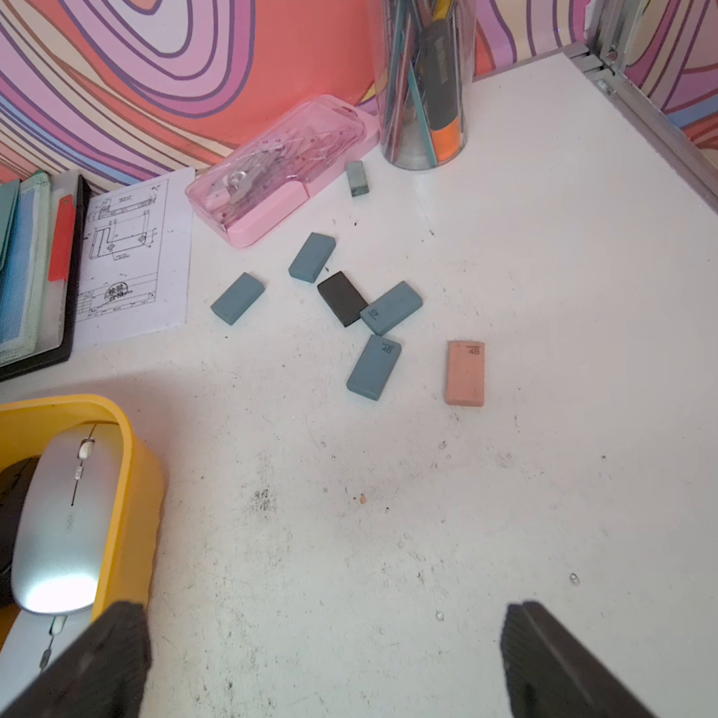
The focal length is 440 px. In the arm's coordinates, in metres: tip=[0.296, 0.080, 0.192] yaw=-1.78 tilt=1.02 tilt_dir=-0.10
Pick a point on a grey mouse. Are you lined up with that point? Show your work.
Grey mouse: at (68, 507)
Going straight down, the gripper lands at: (396, 652)
Error right in the image: about -0.188 m
Error up in the image: about 0.070 m
Image right, in the arm's axes = (cos(yaw), sin(yaw)) = (cos(-1.78), sin(-1.78)) = (-0.208, -0.978)
Image up, in the arm's axes = (-sin(yaw), cos(yaw)) = (0.978, -0.208)
Move = error right * image right + error up * image up = -0.188 * (-0.208, -0.978) + 0.070 * (0.978, -0.208) = (0.108, 0.169) m
New position = tip + move = (0.296, 0.080) + (0.108, 0.169) = (0.404, 0.249) m
Distance to move = sqrt(0.108^2 + 0.169^2) = 0.201 m
Lined up (within 0.02 m)? 0.201 >= 0.02, so no
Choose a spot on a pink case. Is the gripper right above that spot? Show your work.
Pink case: at (269, 177)
Going straight down, the gripper lands at: (396, 652)
Error right in the image: about -0.100 m
Error up in the image: about 0.395 m
Image right, in the arm's axes = (cos(yaw), sin(yaw)) = (cos(-1.78), sin(-1.78)) = (-0.208, -0.978)
Image up, in the arm's axes = (-sin(yaw), cos(yaw)) = (0.978, -0.208)
Move = error right * image right + error up * image up = -0.100 * (-0.208, -0.978) + 0.395 * (0.978, -0.208) = (0.407, 0.016) m
New position = tip + move = (0.296, 0.080) + (0.407, 0.016) = (0.703, 0.096) m
Distance to move = sqrt(0.407^2 + 0.016^2) = 0.407 m
Lined up (within 0.02 m)? 0.407 >= 0.02, so no
